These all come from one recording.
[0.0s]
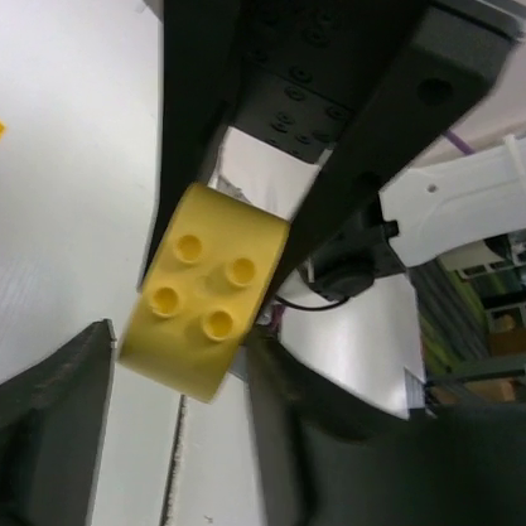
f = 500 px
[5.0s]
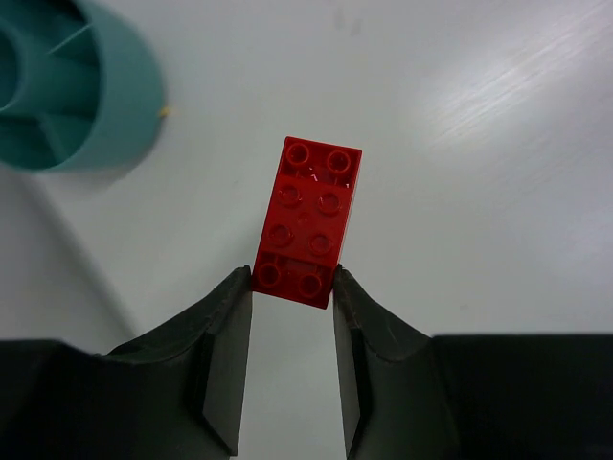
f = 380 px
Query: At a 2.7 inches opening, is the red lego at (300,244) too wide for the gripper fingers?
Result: nope
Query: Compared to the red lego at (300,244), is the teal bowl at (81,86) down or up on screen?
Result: up
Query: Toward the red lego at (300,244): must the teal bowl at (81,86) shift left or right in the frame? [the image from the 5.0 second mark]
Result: right
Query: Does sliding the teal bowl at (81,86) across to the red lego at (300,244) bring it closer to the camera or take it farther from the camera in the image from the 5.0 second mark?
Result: closer
